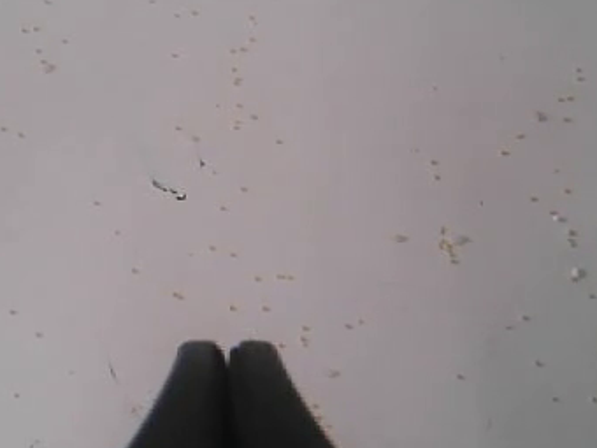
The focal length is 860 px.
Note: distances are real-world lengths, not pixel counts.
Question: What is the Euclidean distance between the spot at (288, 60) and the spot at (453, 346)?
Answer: ~12.9 cm

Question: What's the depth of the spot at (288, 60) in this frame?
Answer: ~34.9 cm

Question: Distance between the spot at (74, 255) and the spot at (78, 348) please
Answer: ~3.5 cm

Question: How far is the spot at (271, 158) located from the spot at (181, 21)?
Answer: ~7.3 cm

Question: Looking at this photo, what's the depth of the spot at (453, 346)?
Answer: ~31.2 cm

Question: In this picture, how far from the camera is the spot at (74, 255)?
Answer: ~32.3 cm

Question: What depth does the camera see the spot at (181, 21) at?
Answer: ~35.6 cm

